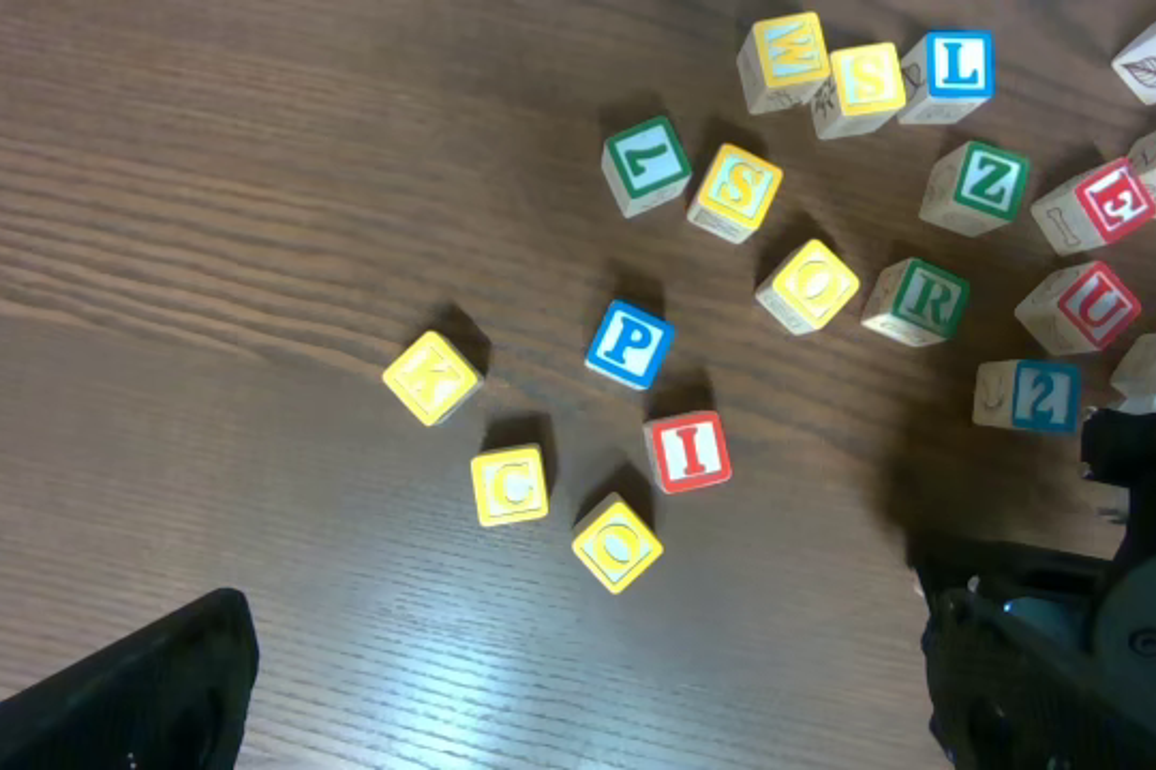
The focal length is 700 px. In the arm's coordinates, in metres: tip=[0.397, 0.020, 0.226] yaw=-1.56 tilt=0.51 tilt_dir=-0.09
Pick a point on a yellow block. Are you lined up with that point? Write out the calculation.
Yellow block: pixel (506, 471)
Spot straight below the gripper: (555, 483)
Error right in the picture ~ -0.022 m
Error up in the picture ~ 0.007 m
Picture right, in the arm's axes = (cos(yaw), sin(yaw)) = (cos(-1.56), sin(-1.56)) = (0.011, -1.000)
Picture up, in the arm's axes = (-sin(yaw), cos(yaw)) = (1.000, 0.011)
Move = error right * picture right + error up * picture up = -0.022 * (0.011, -1.000) + 0.007 * (1.000, 0.011) = (0.007, 0.022) m
Target = tip + move = (0.397, 0.020) + (0.007, 0.022) = (0.404, 0.042) m
Distance to move = sqrt(0.007**2 + 0.022**2) = 0.023 m
Lined up (within 0.02 m)? 0.023 >= 0.02, so no
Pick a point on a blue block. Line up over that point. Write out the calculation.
Blue block: pixel (634, 339)
Spot straight below the gripper: (555, 483)
Error right in the picture ~ 0.033 m
Error up in the picture ~ 0.064 m
Picture right, in the arm's axes = (cos(yaw), sin(yaw)) = (cos(-1.56), sin(-1.56)) = (0.011, -1.000)
Picture up, in the arm's axes = (-sin(yaw), cos(yaw)) = (1.000, 0.011)
Move = error right * picture right + error up * picture up = 0.033 * (0.011, -1.000) + 0.064 * (1.000, 0.011) = (0.064, -0.032) m
Target = tip + move = (0.397, 0.020) + (0.064, -0.032) = (0.461, -0.012) m
Distance to move = sqrt(0.064**2 + (-0.032)**2) = 0.072 m
Lined up before moving (within 0.02 m)? 0.072 >= 0.02, so no
